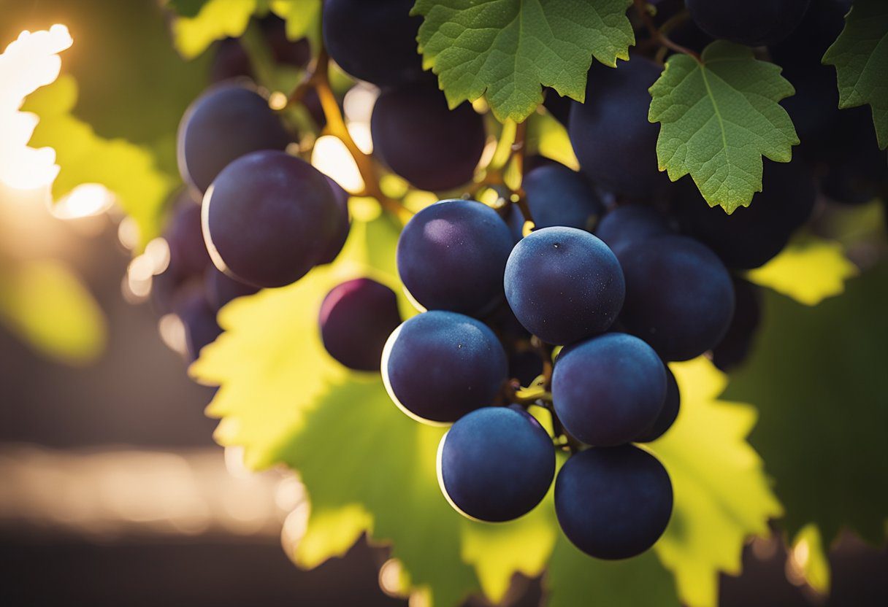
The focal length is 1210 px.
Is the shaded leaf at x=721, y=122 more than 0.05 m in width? No.
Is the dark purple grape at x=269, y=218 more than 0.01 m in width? Yes.
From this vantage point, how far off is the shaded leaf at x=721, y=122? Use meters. ~0.168 m.
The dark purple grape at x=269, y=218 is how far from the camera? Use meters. ~0.183 m.
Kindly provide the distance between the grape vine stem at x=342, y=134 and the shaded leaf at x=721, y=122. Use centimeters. ~6.7 cm.
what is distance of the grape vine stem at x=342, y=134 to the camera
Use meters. ~0.205 m.
